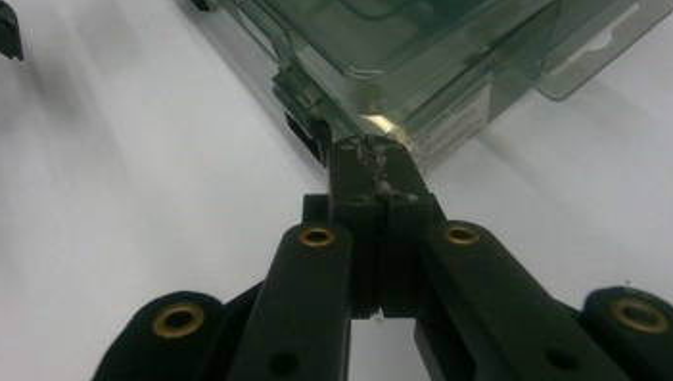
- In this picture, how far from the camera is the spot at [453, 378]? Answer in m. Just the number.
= 0.070
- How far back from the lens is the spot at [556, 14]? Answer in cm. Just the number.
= 11.0
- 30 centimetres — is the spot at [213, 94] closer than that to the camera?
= Yep.
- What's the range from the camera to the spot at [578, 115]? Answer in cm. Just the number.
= 13.8
